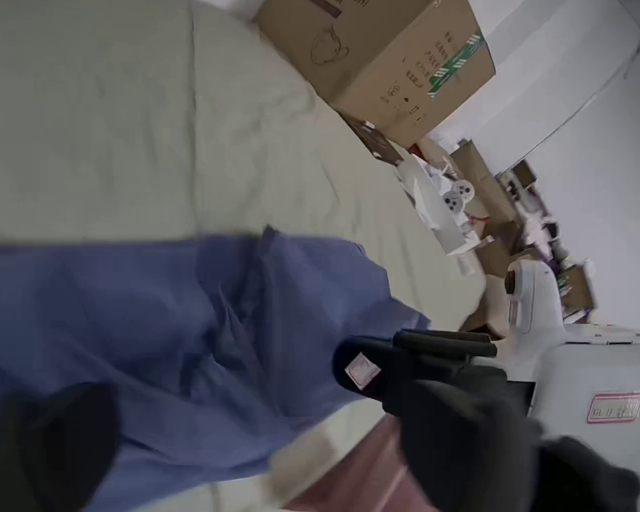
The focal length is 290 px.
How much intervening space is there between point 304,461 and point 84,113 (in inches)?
14.44

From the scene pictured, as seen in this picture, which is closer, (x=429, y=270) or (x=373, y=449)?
(x=373, y=449)

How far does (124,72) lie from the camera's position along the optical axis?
24.6 centimetres

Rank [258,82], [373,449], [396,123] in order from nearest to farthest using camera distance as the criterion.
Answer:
[373,449], [258,82], [396,123]

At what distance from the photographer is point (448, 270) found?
25.17 inches

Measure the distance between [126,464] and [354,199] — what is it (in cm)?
43.4

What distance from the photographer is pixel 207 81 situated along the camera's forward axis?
0.352 m

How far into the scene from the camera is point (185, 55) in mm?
358

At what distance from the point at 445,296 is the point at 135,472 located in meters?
0.566

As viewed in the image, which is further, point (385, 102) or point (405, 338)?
point (385, 102)

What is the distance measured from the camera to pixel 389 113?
0.806m

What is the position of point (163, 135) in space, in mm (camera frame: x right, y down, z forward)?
(-152, -125, 241)

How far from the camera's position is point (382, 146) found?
78.0 cm

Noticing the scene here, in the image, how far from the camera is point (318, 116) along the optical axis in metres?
0.557

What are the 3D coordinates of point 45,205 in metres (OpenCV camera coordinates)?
(-0.186, -0.037, 0.131)

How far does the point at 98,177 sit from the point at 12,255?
0.311ft

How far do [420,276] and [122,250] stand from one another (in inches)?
18.10

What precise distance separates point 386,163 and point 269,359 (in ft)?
2.076

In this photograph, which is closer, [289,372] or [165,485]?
[165,485]

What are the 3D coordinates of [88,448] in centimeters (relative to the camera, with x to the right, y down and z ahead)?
(-6.3, 5.8, 5.1)

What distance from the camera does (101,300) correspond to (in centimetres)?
13.6

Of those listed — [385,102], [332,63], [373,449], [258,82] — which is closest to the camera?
[373,449]

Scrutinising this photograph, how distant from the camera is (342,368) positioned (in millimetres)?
185
